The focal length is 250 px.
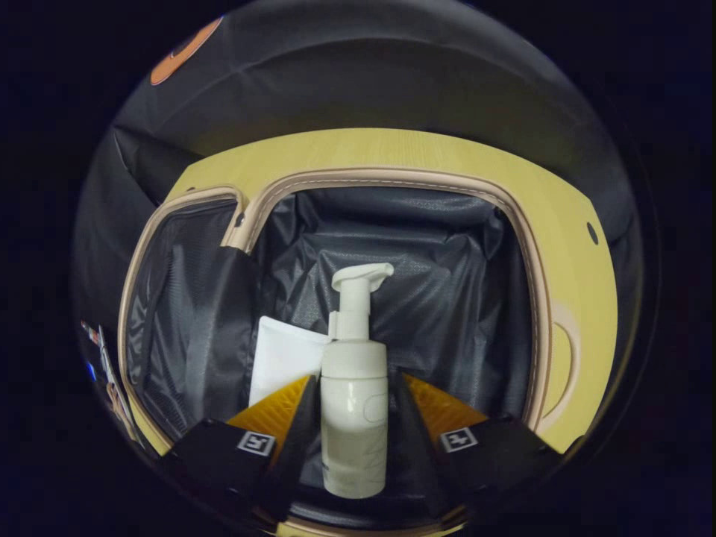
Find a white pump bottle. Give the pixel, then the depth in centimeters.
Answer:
(354, 425), 9.7 centimeters

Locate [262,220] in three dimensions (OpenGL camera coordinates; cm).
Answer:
(-8.1, 4.7, -18.2)

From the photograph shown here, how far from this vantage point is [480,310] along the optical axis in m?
0.18

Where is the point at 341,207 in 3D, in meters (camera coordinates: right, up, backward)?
(-0.015, 0.062, -0.203)

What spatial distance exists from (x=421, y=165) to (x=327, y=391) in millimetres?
358

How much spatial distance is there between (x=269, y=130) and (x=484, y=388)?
1.933 ft

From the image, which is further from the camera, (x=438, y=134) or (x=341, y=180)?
(x=438, y=134)

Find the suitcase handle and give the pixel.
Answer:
(570, 365)

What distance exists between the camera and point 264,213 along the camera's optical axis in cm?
18.3

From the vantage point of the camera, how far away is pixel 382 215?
20.3cm

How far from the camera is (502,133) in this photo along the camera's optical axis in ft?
0.99

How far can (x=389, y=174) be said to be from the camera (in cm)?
17.2

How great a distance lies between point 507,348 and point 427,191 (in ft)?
0.52

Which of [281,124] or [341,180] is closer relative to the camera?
[341,180]

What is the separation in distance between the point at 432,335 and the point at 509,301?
0.239 ft

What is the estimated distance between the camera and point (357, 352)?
0.12 m

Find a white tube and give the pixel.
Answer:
(283, 358)

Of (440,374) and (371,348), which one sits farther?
(440,374)

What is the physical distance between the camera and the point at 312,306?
19.9 centimetres

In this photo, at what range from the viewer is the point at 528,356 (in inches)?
4.65
